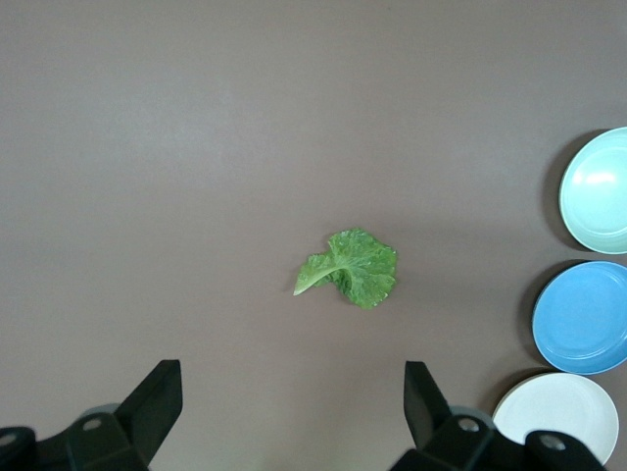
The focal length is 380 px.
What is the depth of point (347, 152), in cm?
59.2
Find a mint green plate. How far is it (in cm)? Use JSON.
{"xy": [598, 191], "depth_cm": 60.6}
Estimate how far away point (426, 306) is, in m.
0.639
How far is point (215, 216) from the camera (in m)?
0.602
